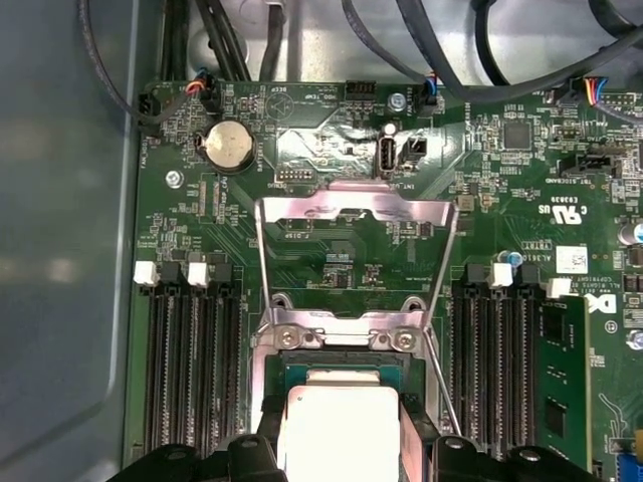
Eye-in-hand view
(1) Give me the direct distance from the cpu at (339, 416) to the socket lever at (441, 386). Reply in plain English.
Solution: The segment joining the cpu at (339, 416) and the socket lever at (441, 386) has a length of 0.044 m.
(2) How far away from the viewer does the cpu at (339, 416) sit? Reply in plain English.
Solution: The z-distance from the camera to the cpu at (339, 416) is 0.148 m.
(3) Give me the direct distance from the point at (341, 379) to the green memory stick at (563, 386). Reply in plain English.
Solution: In the real scene, the point at (341, 379) and the green memory stick at (563, 386) are separated by 0.080 m, point to point.
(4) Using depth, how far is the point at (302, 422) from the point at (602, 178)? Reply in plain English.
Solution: The Euclidean distance from the point at (302, 422) to the point at (602, 178) measures 0.160 m.
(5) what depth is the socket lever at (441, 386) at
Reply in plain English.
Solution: The z-distance from the camera to the socket lever at (441, 386) is 0.160 m.
